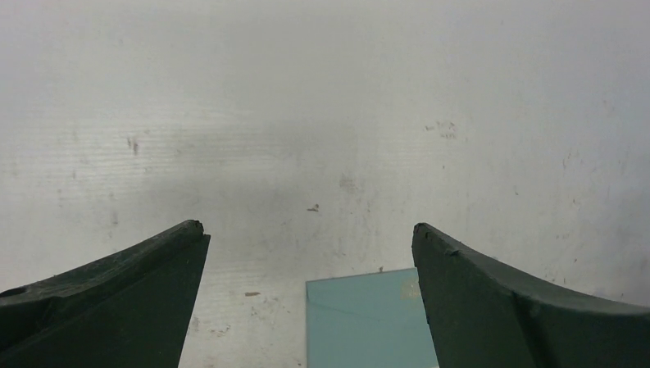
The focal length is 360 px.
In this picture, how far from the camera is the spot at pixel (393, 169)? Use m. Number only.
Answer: 0.35
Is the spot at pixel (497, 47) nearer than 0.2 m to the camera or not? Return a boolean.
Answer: False
